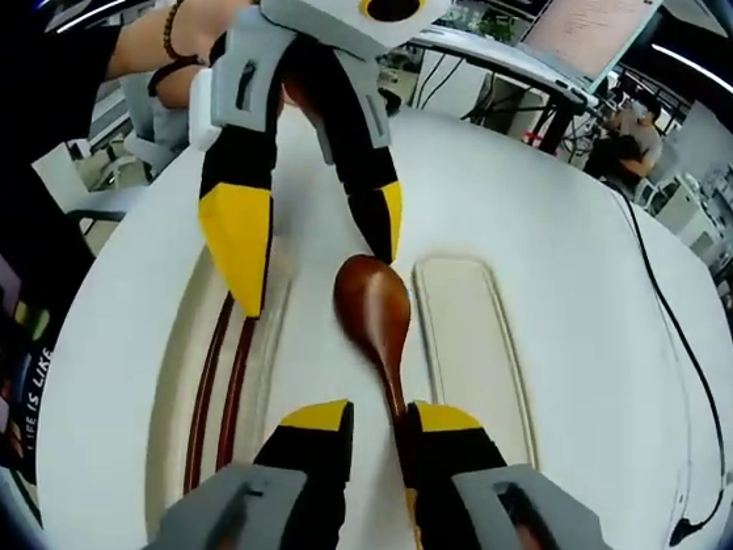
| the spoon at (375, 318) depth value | 13.3 centimetres |
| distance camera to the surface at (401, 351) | 13.3 centimetres |
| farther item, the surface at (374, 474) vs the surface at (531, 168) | The surface at (531, 168) |
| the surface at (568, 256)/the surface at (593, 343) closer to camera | The surface at (593, 343) |
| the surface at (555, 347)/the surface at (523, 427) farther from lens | The surface at (555, 347) |
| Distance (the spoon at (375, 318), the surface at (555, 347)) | 12.4 centimetres |
